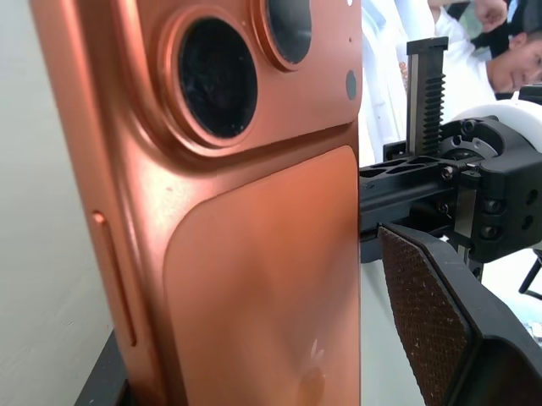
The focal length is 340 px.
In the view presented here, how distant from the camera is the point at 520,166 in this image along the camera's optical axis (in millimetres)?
110

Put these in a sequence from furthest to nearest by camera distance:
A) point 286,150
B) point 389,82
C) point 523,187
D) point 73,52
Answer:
1. point 389,82
2. point 523,187
3. point 286,150
4. point 73,52

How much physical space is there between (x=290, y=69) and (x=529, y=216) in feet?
0.359

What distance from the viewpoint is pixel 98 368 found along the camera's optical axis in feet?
0.213

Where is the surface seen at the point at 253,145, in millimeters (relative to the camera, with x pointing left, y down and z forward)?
(3, -11, 62)

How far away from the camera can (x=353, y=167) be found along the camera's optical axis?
0.091 metres

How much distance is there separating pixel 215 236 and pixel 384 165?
10.2 centimetres

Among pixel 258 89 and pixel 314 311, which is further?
pixel 314 311

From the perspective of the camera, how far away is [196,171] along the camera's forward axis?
0.058 meters

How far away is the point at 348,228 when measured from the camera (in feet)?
0.301

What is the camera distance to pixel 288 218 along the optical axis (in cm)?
7.1

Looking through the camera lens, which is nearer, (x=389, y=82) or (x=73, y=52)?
(x=73, y=52)

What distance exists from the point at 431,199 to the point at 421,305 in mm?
66

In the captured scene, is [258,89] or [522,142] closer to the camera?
[258,89]

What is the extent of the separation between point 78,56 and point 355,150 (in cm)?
6.8

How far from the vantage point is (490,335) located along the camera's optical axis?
0.055 m

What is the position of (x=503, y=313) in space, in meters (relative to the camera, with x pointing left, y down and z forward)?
(-0.042, 0.019, 0.059)

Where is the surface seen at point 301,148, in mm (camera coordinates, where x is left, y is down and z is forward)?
(-7, -12, 72)

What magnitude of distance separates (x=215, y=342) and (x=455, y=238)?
4.23 inches

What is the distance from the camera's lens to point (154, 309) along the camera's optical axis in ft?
0.194

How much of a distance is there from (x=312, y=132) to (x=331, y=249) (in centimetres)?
3.1

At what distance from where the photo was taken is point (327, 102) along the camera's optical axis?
3.01 inches

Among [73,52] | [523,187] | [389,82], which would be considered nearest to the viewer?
[73,52]
